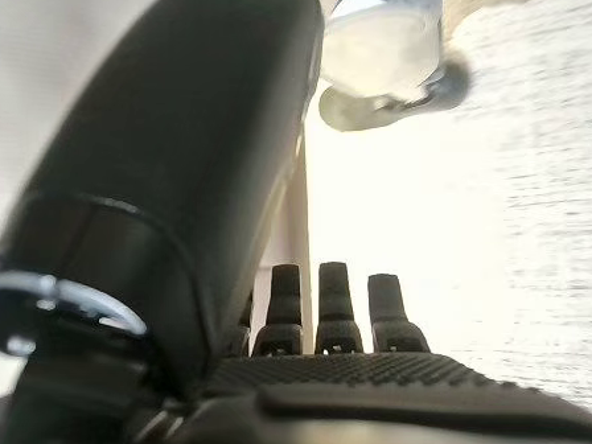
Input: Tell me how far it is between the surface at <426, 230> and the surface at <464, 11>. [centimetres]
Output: Around 27.1cm.
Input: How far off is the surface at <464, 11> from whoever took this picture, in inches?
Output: Around 20.5in.
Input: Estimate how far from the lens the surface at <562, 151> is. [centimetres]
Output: Around 49.3cm.
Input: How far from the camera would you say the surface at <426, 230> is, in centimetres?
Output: Around 54.5cm.
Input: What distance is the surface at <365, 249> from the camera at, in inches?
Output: Around 22.5in.
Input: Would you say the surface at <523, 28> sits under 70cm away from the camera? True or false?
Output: True.
